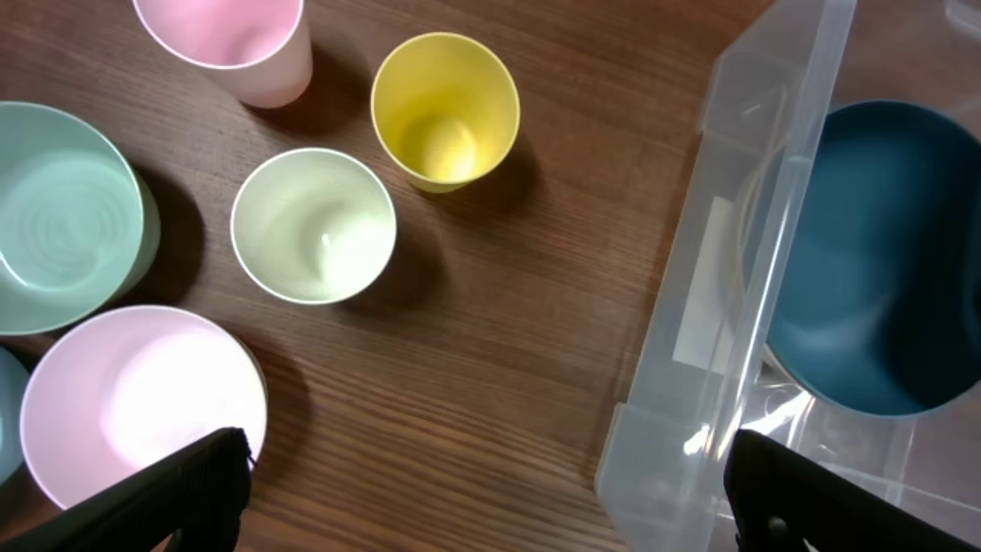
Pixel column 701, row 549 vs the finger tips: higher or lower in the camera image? Lower.
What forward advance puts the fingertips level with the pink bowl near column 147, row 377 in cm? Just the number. 17.4
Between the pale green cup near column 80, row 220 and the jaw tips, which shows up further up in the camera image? The pale green cup near column 80, row 220.
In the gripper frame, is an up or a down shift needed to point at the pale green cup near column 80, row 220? down
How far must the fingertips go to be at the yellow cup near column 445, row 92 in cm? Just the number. 26.2
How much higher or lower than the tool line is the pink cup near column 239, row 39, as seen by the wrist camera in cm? 7.0 up
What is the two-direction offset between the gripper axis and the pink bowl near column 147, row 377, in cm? 21.1 left, then 11.7 down
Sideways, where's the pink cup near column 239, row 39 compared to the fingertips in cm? 16.1 left
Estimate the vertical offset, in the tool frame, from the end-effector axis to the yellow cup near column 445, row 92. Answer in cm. 3.9 up
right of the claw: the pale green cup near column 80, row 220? No.
